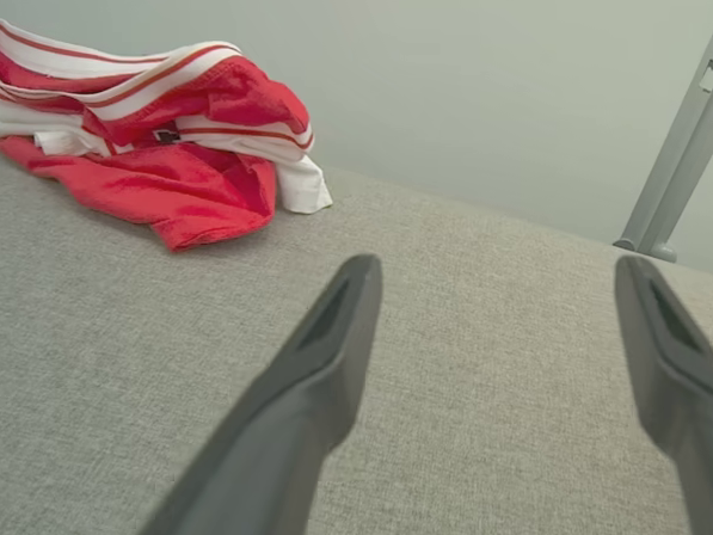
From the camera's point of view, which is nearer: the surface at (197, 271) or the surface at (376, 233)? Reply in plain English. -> I'd say the surface at (197, 271).
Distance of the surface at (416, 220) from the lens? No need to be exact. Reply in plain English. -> Its depth is about 408 mm.
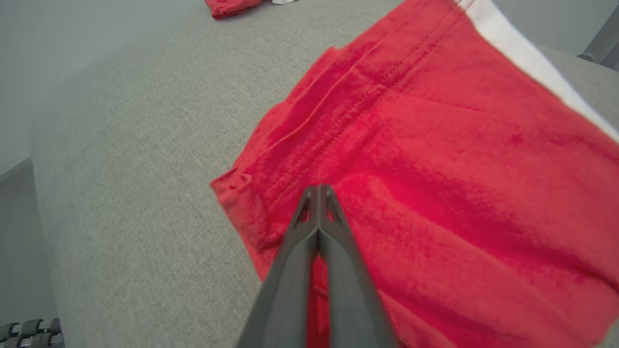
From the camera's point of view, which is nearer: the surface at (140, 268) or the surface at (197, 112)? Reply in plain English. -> I'd say the surface at (140, 268).
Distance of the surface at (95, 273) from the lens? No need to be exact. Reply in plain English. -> Its depth is about 149 mm.
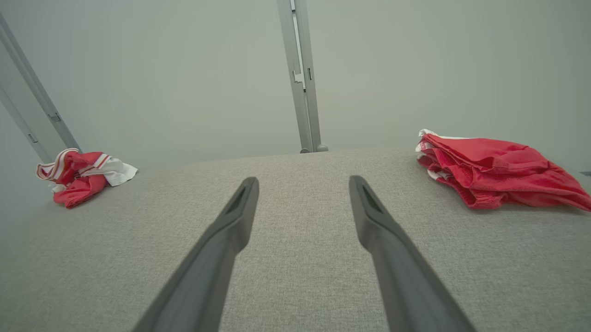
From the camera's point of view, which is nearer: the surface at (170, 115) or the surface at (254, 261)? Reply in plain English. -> I'd say the surface at (254, 261).
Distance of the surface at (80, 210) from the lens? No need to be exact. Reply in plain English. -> Its depth is about 402 mm.
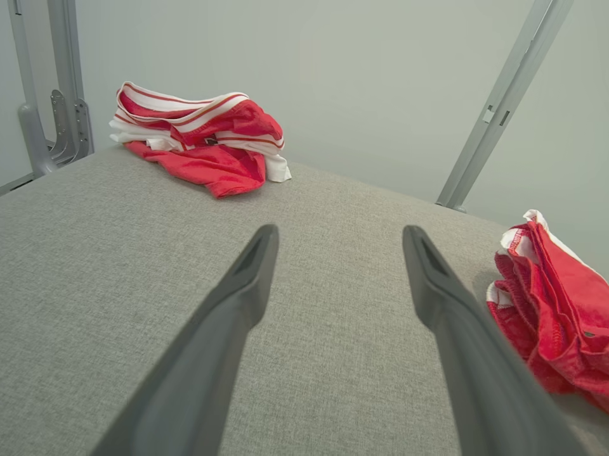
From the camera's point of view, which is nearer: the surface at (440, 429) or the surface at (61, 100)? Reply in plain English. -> I'd say the surface at (440, 429).
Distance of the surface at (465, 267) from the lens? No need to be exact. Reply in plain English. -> Its depth is about 336 mm.
